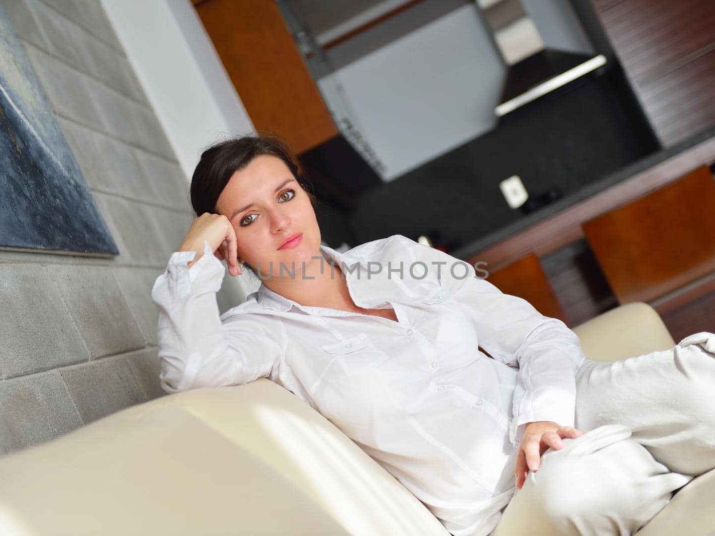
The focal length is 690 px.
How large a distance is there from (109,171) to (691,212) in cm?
216

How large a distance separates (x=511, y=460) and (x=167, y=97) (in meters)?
2.10

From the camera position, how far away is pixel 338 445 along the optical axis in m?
1.19

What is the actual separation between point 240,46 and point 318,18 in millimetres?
1294

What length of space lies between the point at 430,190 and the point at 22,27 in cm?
375

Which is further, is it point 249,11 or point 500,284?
point 249,11

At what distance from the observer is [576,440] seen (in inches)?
41.8

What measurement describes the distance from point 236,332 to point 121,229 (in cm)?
87

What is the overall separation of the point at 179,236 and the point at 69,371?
1.18 meters

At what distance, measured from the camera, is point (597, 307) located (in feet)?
10.7

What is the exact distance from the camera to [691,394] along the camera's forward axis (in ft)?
3.42

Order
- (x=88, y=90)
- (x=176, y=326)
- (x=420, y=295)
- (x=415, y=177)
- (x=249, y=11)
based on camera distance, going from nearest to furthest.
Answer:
(x=176, y=326)
(x=420, y=295)
(x=88, y=90)
(x=249, y=11)
(x=415, y=177)

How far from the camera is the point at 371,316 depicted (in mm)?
1418

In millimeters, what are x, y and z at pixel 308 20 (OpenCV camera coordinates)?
(-335, -1695, 4711)

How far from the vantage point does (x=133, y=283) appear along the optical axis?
1994 millimetres

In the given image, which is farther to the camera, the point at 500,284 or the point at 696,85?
the point at 696,85

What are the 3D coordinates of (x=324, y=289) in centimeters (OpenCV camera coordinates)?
(-7, 5, 153)

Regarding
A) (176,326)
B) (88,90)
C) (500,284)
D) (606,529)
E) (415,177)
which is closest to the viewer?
(606,529)

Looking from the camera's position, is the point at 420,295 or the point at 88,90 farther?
the point at 88,90

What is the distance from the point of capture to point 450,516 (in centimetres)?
130

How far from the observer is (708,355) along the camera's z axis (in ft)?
3.41

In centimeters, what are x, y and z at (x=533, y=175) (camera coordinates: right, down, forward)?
(134, -70, 520)

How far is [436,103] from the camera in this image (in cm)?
539
